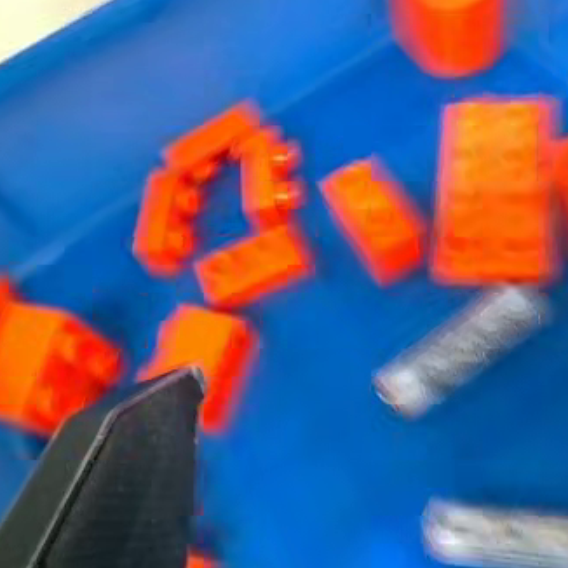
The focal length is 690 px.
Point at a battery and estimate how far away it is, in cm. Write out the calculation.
Location: (504, 316)
Opposite edges: (388, 402), (537, 291)
Size in pixels = sqrt((537 - 388)**2 + (402 - 291)**2) = 186 px
True size ~ 5.4 cm
Depth = focal length * true size / size in pixels = 690 * 5.4 / 186 = 20.0 cm
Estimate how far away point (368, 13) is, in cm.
25.1
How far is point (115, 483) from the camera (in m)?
0.073
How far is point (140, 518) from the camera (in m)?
0.077
